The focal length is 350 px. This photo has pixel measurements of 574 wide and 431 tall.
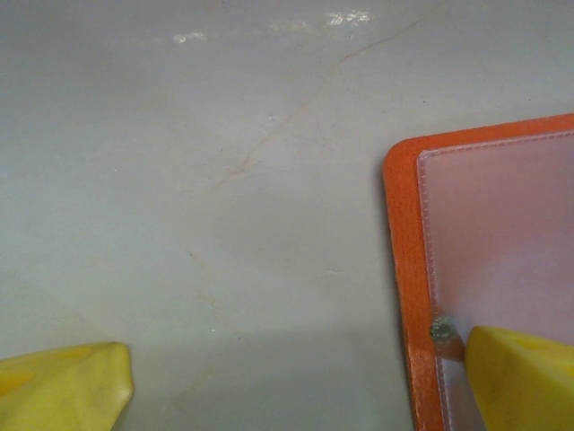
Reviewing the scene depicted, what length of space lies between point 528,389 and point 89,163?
0.112 metres

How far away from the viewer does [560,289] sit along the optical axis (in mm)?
97

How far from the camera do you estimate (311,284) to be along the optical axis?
9.4cm

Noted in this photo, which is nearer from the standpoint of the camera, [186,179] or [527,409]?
[527,409]

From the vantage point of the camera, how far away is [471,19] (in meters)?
0.095

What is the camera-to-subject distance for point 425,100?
95 mm

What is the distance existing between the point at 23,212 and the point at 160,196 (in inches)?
1.37

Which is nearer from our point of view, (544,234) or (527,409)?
(527,409)

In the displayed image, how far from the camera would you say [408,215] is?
93mm

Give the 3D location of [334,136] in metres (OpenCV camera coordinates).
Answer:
(0.012, -0.021, 0.093)

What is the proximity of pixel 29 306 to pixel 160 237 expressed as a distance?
0.038 meters

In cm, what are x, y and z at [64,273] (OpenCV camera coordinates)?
(-5.7, 1.5, 9.0)

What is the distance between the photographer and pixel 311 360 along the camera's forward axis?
0.094 metres

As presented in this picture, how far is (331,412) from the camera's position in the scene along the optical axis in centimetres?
9.5

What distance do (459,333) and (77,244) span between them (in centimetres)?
10.4

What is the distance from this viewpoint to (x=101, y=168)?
0.090m

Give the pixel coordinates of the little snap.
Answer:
[441,330]
